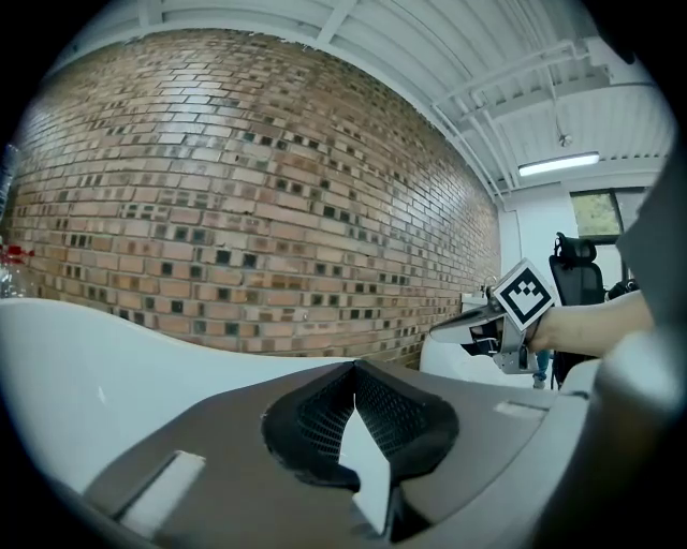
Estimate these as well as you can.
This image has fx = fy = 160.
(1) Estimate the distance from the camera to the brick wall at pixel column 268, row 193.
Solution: 514 mm
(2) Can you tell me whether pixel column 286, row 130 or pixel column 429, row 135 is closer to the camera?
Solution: pixel column 286, row 130
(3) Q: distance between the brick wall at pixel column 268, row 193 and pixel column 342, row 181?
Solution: 322 mm
